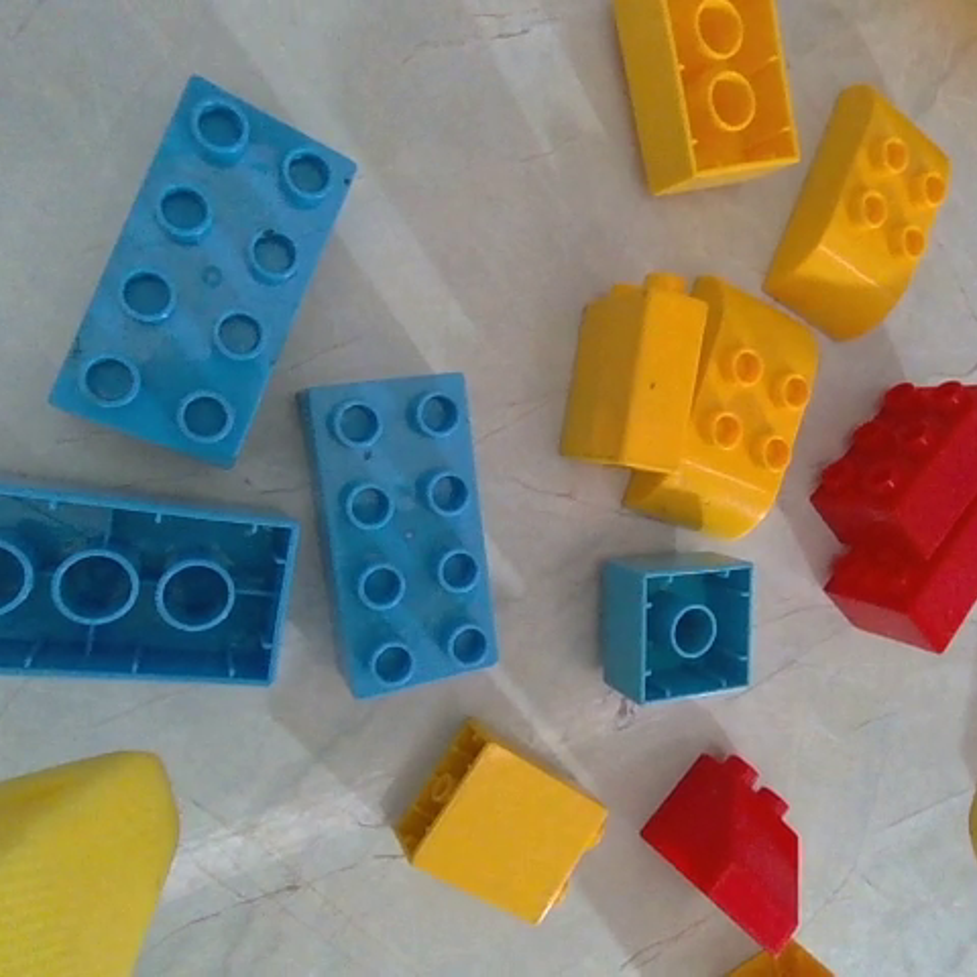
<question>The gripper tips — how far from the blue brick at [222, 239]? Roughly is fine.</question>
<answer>Approx. 0.11 m.</answer>
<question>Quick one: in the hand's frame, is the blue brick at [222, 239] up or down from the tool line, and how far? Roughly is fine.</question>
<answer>Up by 0.05 m.</answer>
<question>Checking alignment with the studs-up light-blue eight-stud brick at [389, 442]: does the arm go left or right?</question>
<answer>Left.</answer>
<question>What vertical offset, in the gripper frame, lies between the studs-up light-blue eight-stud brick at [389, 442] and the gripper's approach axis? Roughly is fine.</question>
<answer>Up by 0.01 m.</answer>
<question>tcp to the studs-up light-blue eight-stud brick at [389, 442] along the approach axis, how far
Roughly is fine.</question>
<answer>Approx. 0.08 m.</answer>
